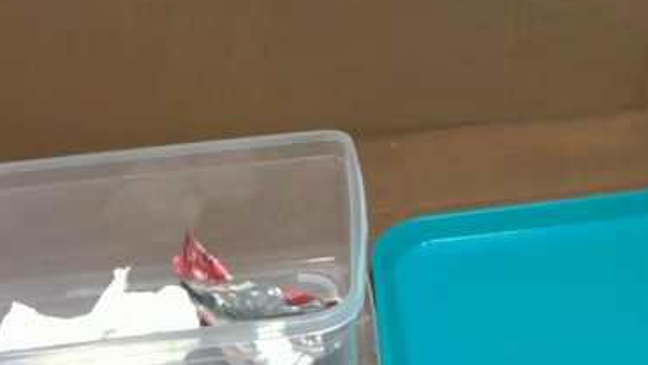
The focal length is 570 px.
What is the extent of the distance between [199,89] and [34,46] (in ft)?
0.539

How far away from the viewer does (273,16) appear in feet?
1.892

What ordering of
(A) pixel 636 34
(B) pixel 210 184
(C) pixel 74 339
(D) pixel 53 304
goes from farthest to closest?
1. (A) pixel 636 34
2. (D) pixel 53 304
3. (B) pixel 210 184
4. (C) pixel 74 339

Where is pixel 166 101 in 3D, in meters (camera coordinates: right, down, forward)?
(-0.162, -0.084, 0.628)

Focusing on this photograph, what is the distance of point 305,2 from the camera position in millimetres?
568

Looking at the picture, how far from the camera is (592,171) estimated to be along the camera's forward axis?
0.490 m

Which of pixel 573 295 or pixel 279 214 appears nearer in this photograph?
pixel 573 295

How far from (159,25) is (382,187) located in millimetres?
276

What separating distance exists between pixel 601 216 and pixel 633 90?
251 millimetres

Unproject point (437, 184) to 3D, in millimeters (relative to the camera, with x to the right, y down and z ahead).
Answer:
(103, 2, 508)

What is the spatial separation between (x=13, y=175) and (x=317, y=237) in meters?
0.197

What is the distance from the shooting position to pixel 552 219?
41.7 centimetres

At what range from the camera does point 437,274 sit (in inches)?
15.21

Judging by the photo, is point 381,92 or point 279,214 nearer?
point 279,214

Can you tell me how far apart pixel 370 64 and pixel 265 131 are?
136mm

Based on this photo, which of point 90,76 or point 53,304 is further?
point 90,76

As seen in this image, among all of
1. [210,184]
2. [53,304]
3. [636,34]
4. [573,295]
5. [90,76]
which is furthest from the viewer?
[90,76]

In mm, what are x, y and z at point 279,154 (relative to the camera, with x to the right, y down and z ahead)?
(-27, -18, 373)

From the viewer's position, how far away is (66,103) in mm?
639

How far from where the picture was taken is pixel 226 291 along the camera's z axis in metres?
0.339

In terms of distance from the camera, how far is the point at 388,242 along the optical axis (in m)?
0.409

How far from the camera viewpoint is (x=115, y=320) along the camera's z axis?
13.00 inches

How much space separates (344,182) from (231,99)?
283 mm
